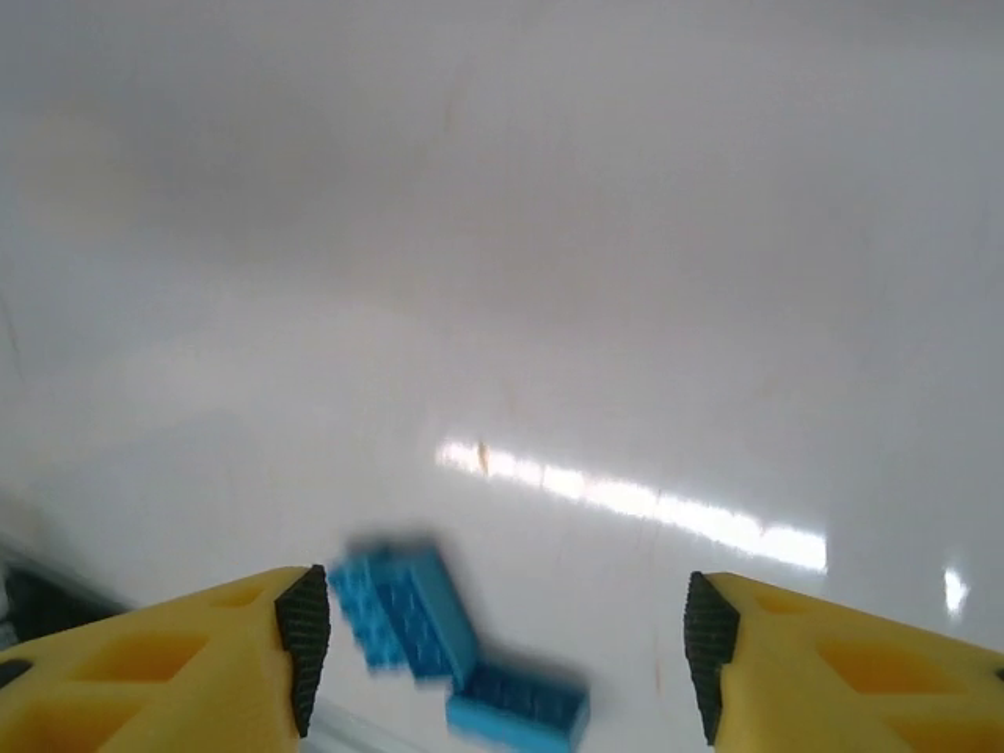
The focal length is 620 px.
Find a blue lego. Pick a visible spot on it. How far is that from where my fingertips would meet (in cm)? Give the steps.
Where the fingertips would meet: at (507, 597), depth ≈ 9.4 cm
Blue lego: at (513, 709), depth ≈ 28.7 cm
Forward = object depth - fingertip depth = 28.7 - 9.4 = 19.3 cm
Right of the fingertips ≈ 0.6 cm
Down from the fingertips ≈ 12.2 cm
Total distance = √(forward² + right² + down²) = √(19.3² + 0.6² + 12.2²) = 22.8 cm
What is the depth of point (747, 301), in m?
0.220
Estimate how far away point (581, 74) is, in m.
0.225
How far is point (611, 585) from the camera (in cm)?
27.7
